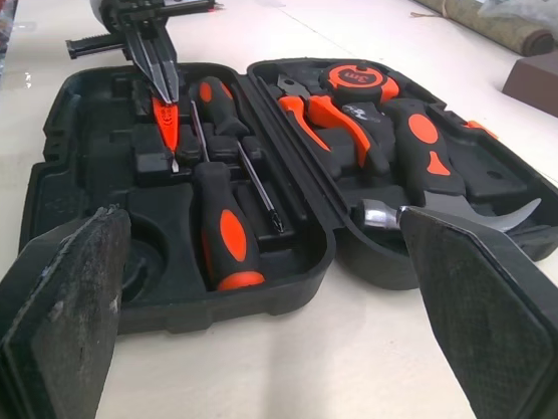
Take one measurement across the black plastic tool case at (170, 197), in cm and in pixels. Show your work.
Real size ~ 21.3 cm
Edges: (25, 208), (400, 181)
Apparent size = sqrt((400 - 25)**2 + (208 - 181)**2) = 376 px
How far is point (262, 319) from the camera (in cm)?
18.2
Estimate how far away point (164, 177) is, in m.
0.24
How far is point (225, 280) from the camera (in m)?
0.17
